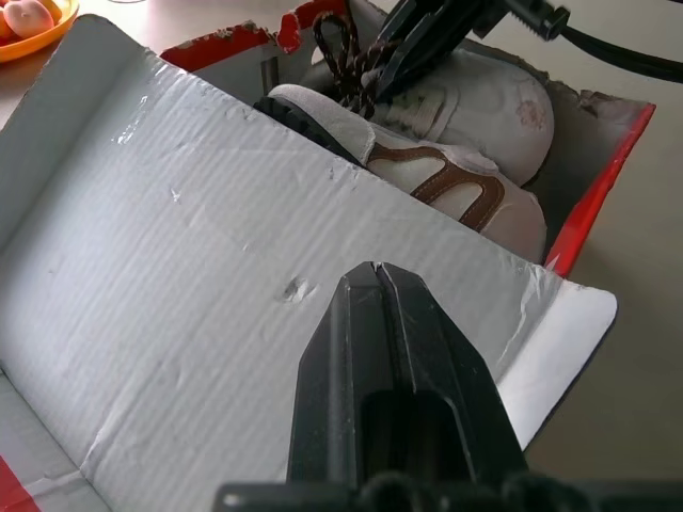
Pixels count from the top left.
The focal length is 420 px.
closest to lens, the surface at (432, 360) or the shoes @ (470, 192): surface at (432, 360)
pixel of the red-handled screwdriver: no red-handled screwdriver in view
